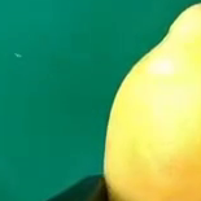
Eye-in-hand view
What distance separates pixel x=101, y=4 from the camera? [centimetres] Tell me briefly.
12.1 centimeters.
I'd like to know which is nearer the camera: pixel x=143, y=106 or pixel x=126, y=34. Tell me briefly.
Pixel x=143, y=106.
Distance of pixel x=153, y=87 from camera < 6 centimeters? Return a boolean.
false
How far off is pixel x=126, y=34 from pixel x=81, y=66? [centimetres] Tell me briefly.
Best guess: 1.6 centimeters.
